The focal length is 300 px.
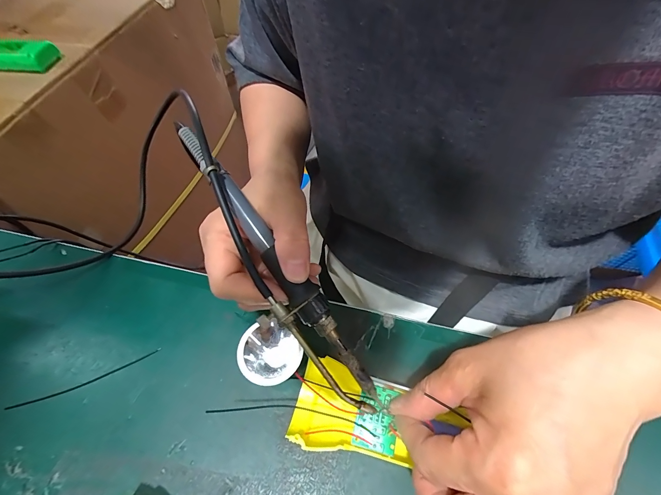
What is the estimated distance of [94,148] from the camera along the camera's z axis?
44.3 cm

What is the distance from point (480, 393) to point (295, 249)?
4.71 inches

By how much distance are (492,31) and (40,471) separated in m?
0.376

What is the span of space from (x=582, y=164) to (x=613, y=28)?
2.45 inches

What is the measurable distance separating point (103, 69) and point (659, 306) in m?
0.629

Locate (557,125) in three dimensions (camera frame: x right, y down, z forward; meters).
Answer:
(0.119, -0.064, 0.159)

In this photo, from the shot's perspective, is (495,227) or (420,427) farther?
(495,227)

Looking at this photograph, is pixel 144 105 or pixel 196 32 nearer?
pixel 144 105

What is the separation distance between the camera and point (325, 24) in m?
0.195

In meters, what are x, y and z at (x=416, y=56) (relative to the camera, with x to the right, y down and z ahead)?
(0.055, -0.123, 0.194)

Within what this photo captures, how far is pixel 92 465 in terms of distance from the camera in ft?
0.647

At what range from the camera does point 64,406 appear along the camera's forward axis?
0.708ft

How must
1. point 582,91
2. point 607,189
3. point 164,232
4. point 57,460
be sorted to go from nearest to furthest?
point 582,91
point 607,189
point 57,460
point 164,232

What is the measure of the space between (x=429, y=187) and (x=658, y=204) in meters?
0.137

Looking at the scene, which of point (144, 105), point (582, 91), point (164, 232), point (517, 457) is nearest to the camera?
point (517, 457)

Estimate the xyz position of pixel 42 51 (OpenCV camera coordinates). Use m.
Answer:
(-0.366, -0.250, 0.384)

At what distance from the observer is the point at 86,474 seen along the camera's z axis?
7.67 inches

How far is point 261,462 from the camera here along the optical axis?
0.199 meters

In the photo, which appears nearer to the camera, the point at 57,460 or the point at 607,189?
the point at 607,189

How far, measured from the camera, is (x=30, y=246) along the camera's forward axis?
0.265 m

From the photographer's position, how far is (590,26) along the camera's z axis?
135 millimetres

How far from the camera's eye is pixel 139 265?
27.5 cm

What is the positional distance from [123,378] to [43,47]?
1.451ft
